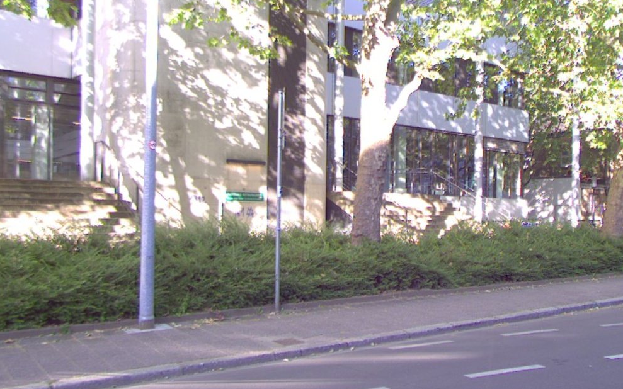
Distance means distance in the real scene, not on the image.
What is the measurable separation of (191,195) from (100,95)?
3.66 m

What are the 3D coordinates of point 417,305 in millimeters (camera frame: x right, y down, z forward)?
(1734, 1738, 9992)

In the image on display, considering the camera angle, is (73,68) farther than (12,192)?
Yes

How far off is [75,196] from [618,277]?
13250 millimetres

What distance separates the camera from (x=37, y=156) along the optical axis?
20.7m

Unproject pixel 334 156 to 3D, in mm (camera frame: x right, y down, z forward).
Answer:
(818, -1248, 21545)

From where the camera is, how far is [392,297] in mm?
10669

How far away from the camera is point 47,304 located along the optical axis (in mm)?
7789

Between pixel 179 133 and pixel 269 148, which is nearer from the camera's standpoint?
pixel 179 133

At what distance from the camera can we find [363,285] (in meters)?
10.6

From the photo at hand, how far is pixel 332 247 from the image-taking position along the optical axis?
11.2m

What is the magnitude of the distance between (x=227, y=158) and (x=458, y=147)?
71.7ft

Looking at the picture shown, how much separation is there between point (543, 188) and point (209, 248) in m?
37.8

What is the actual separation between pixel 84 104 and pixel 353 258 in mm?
9549

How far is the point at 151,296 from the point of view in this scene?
813cm

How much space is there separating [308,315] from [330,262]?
1.68 meters

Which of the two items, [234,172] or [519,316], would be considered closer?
[519,316]

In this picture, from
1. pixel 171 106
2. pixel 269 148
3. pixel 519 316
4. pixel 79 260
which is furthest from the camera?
pixel 269 148

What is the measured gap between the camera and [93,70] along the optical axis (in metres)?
16.9

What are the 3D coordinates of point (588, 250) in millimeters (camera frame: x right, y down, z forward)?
(6846, 1328, 14957)

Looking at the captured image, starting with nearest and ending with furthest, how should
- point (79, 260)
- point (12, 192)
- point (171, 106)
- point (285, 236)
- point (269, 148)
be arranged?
1. point (79, 260)
2. point (285, 236)
3. point (12, 192)
4. point (171, 106)
5. point (269, 148)

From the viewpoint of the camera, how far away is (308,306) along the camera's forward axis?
31.7 feet

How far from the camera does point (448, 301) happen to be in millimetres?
10469
